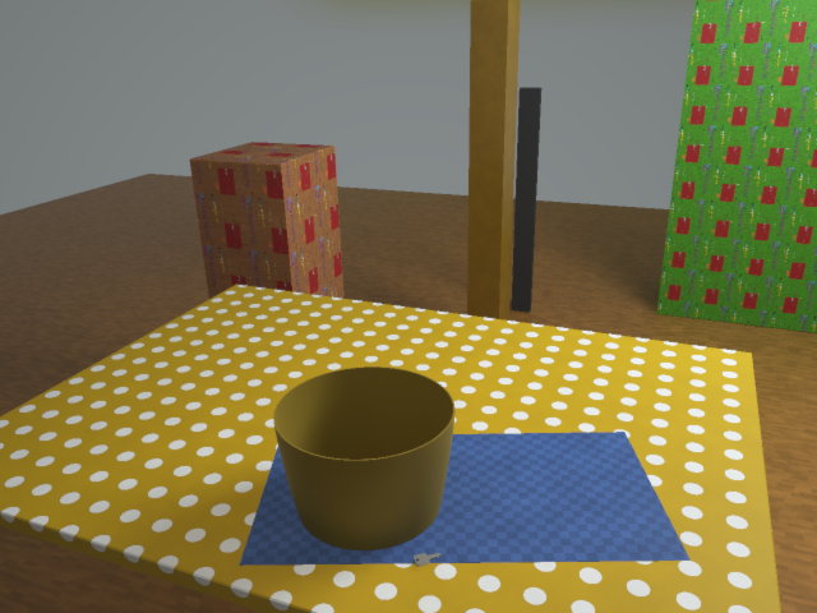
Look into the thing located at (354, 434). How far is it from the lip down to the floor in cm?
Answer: 15.4 centimeters.
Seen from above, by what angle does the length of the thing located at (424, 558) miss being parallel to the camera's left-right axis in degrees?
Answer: 17°.
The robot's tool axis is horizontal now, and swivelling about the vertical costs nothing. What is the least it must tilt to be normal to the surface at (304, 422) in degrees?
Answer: 7°.
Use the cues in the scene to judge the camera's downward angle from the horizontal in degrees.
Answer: 22°.
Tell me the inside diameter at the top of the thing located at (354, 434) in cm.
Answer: 24.5 centimeters.
